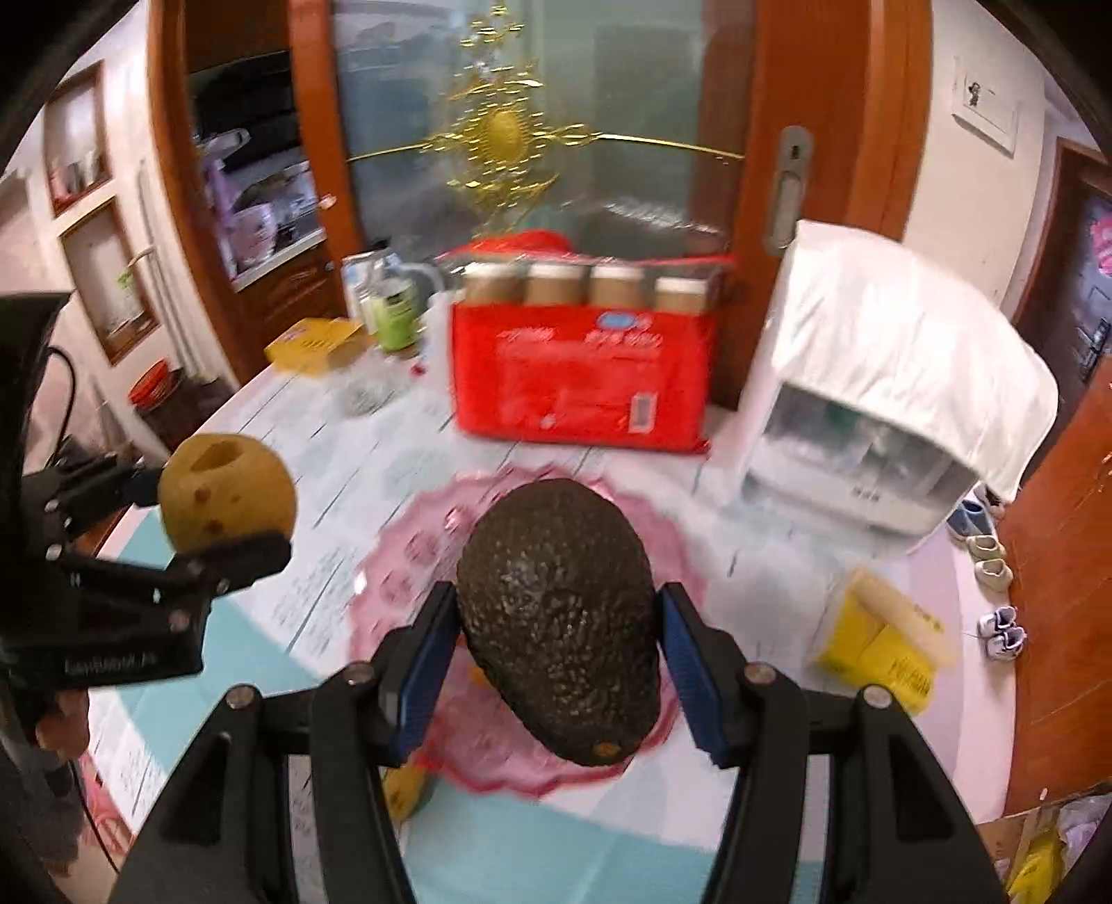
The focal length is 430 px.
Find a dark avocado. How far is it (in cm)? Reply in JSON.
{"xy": [554, 578], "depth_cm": 9.8}
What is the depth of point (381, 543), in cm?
33.4
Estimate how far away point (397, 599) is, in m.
0.326
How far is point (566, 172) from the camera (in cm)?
43.2
